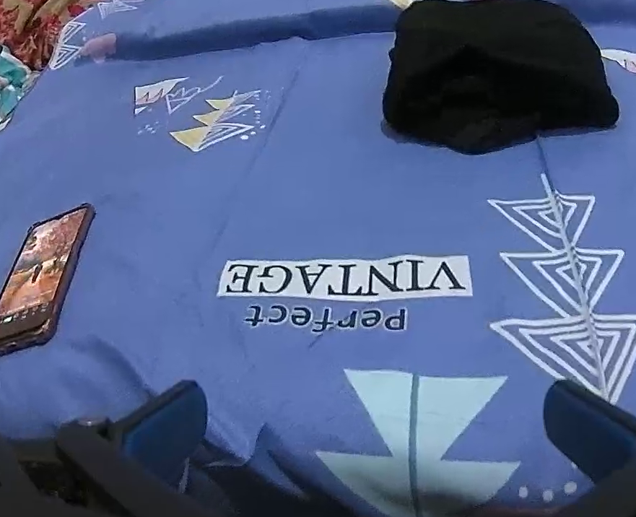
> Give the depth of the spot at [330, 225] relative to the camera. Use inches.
about 15.5 inches
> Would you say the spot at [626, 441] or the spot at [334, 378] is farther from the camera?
the spot at [334, 378]
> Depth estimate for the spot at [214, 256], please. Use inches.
about 15.3 inches
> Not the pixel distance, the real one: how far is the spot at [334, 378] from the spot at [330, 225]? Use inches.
about 5.3 inches
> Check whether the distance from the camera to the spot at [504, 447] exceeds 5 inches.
yes
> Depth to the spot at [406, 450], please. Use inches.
about 10.0 inches
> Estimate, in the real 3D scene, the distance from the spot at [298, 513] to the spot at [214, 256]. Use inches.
about 7.5 inches
